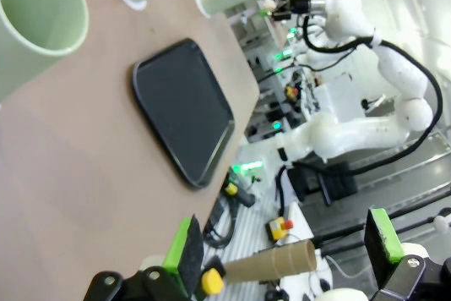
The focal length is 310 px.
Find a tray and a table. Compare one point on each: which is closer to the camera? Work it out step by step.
Tray: at (182, 109), depth: about 61.5 cm
Table: at (67, 142), depth: about 32.3 cm
Compare the depths: 32.3 < 61.5
Closer to the camera: table
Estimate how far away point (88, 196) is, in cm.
32.6
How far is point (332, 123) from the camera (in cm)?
104.1
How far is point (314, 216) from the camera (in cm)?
362.4
